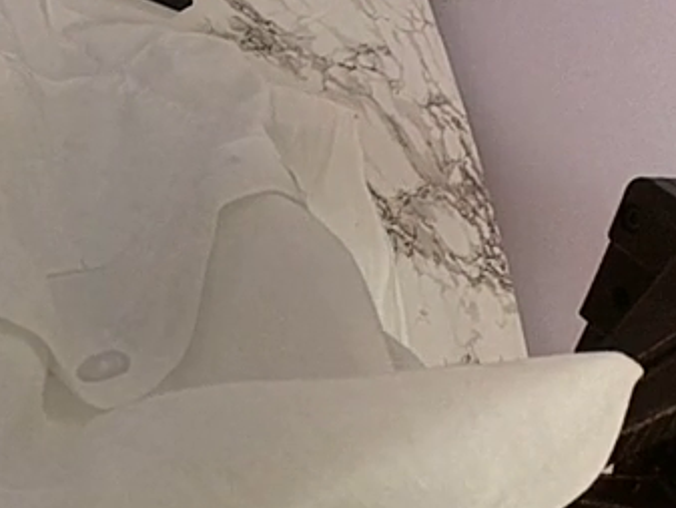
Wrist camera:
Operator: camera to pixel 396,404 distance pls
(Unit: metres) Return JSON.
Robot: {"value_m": 0.091}
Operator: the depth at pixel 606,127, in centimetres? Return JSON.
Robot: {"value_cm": 75.1}
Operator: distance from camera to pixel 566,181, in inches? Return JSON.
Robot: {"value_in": 30.5}
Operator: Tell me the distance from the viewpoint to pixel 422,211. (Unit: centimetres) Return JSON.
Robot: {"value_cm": 60.3}
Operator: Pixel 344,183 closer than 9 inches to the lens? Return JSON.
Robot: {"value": false}
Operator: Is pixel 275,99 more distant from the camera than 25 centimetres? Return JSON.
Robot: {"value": true}
